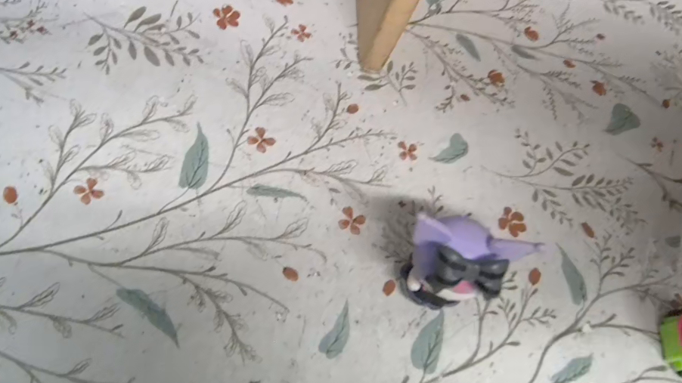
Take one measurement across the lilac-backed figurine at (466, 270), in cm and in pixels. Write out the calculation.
Real span ≈ 3.2 cm
Edge pixels: (457, 302), (480, 225)
Apparent span = sqrt((480 - 457)^2 + (302 - 225)^2) = 80 px
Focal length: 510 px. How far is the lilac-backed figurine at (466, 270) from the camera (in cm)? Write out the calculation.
Depth = focal length * real span / apparent span = 510 * 3.2 / 80 = 20.4 cm
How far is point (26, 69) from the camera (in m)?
0.259
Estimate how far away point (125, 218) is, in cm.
23.8
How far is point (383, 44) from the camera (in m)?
0.286
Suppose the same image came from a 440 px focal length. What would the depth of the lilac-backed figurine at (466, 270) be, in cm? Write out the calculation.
Depth = focal length * real span / apparent span = 440 * 3.2 / 80 = 17.6 cm
